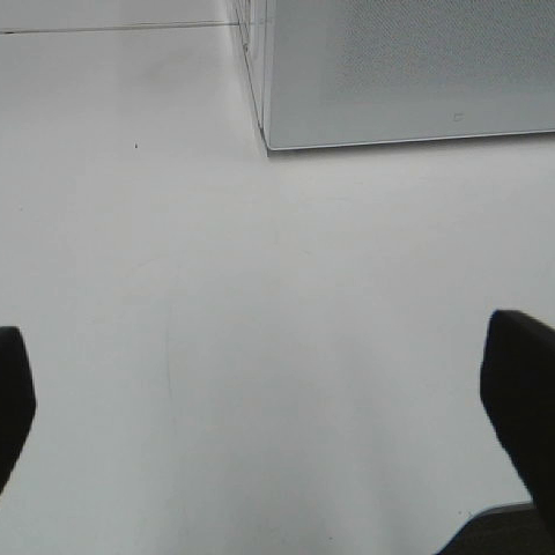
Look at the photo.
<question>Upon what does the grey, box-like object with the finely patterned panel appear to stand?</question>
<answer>On a pale, flat surface.</answer>
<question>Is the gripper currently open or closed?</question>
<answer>The gripper is open, with its two dark fingers spread widely apart.</answer>
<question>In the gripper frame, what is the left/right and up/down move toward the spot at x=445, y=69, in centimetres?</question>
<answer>right 16.1 centimeters / up 4.5 centimeters</answer>
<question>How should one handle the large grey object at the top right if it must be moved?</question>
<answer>It should be held firmly by its solid sides, avoiding pressure on its patterned front panel.</answer>
